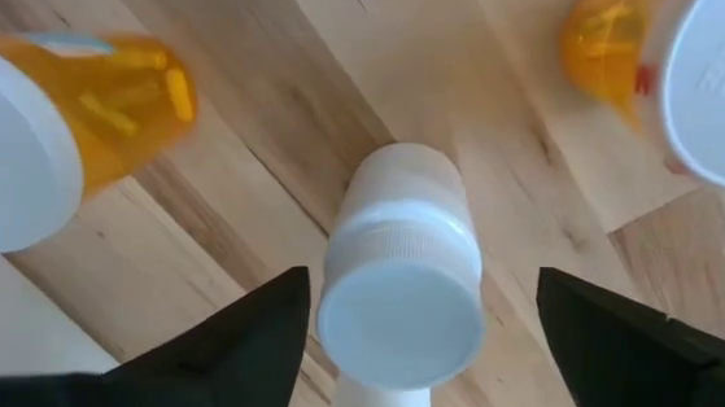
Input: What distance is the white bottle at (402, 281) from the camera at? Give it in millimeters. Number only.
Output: 82
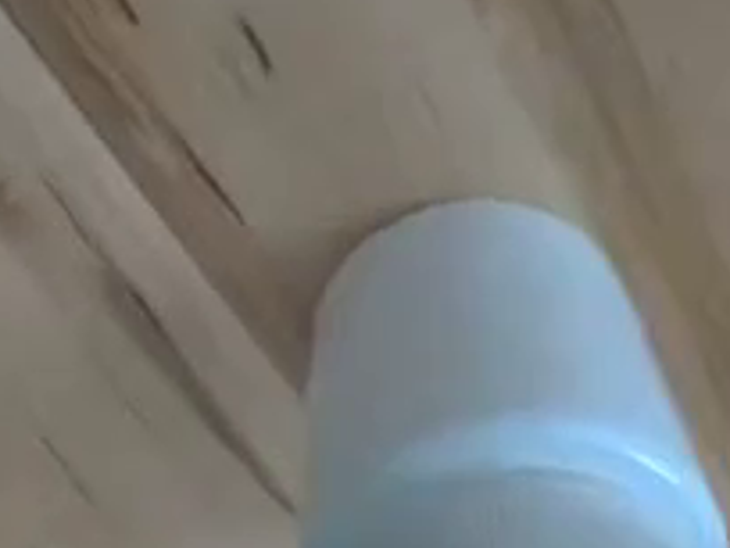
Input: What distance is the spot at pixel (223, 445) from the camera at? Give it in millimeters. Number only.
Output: 159
